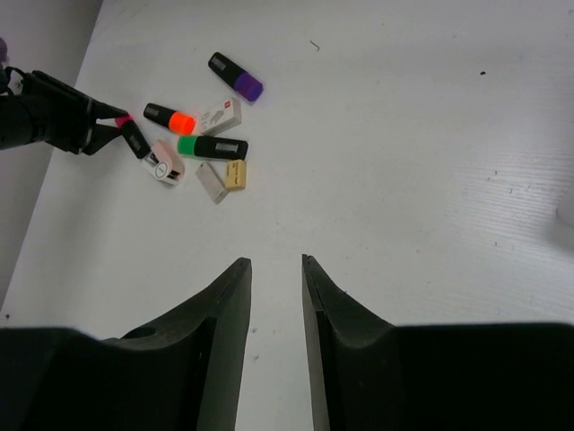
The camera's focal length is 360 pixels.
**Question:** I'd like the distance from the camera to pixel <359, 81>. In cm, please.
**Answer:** 36.8

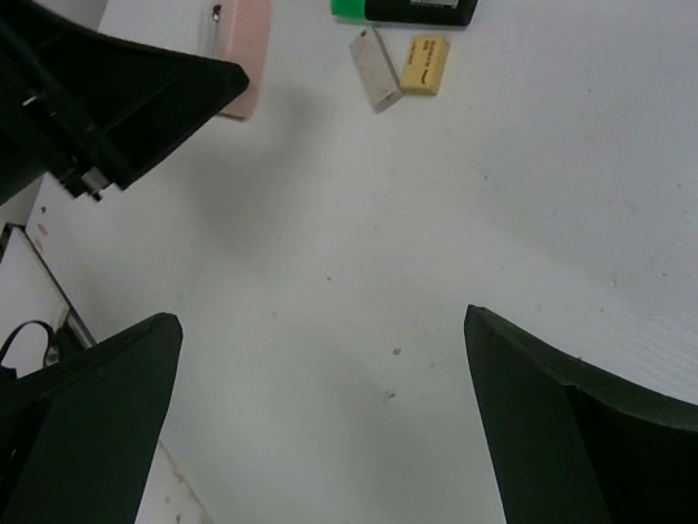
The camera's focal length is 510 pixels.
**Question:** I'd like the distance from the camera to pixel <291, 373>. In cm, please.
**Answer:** 36.2

